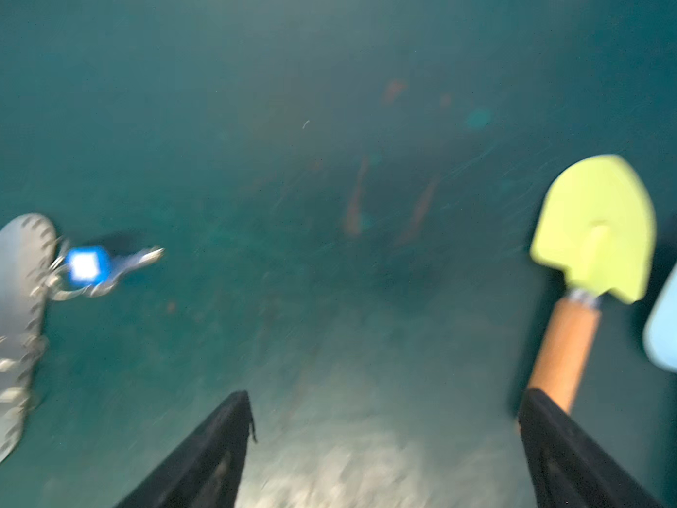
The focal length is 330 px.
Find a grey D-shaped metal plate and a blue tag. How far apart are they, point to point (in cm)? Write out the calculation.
Grey D-shaped metal plate: pixel (29, 233), depth ≈ 23.3 cm
Blue tag: pixel (87, 261), depth ≈ 21.7 cm
Difference across the image ≈ 5.9 cm
Depth difference = 23.3 - 21.7 = 1.6 cm
Total distance = √(difference across the image² + depth difference²) = √(5.9² + 1.6²) = 6.1 cm
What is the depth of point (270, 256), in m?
0.229
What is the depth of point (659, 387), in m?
0.207
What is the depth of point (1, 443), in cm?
20.3
